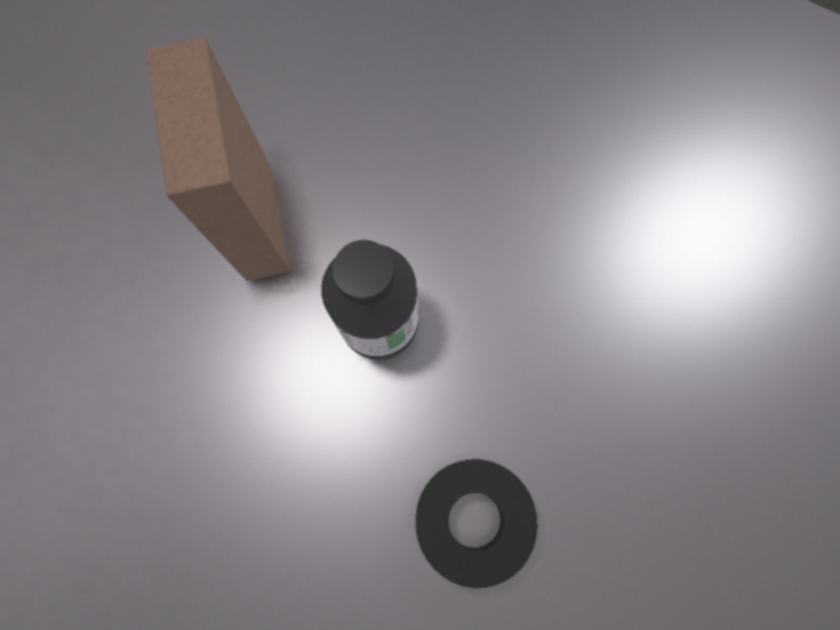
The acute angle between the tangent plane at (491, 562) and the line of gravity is 90°.
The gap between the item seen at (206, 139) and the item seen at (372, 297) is 1.7in.
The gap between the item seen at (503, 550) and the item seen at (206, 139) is 6.5in.
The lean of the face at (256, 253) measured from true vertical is 0°.
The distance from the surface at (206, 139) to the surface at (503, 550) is 10.7in.
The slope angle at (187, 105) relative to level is 0°.
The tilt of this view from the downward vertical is 15°.
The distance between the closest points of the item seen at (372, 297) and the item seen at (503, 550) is 3.0in.
